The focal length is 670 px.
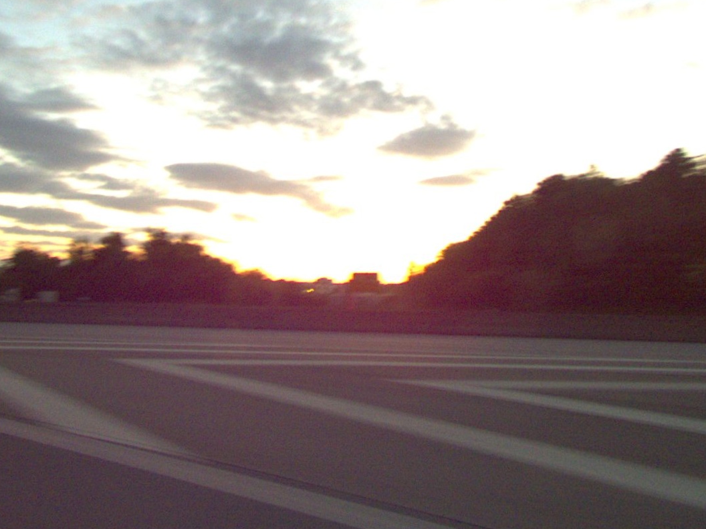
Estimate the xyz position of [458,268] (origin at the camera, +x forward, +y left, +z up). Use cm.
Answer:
(7313, -1108, -38)

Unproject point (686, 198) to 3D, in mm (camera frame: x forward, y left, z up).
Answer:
(66095, -31045, 6099)

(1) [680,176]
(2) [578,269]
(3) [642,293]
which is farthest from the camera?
(1) [680,176]

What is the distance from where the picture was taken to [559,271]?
197ft

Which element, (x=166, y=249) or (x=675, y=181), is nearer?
(x=675, y=181)

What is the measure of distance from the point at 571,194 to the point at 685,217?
32.2 ft

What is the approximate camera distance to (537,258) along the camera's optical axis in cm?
6605

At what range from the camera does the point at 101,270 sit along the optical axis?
69017mm

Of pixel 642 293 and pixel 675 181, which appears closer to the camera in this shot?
pixel 642 293

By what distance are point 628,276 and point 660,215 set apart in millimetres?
5743

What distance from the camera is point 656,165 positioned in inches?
2748

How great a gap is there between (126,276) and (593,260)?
43.1m

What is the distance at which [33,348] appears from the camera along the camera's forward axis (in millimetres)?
10750

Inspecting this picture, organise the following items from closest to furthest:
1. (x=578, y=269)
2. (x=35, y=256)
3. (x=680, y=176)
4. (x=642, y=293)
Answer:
(x=642, y=293)
(x=578, y=269)
(x=680, y=176)
(x=35, y=256)

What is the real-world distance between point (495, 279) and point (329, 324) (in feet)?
133

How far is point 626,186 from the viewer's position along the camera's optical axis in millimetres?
61348

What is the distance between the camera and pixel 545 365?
10.3 m

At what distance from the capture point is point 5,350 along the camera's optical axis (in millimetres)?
10612

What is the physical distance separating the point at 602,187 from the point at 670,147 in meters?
7.76

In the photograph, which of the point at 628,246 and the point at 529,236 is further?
the point at 529,236

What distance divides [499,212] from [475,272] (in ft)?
27.5

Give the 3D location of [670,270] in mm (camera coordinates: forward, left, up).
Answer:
(53370, -23801, -413)

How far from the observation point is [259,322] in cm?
2601
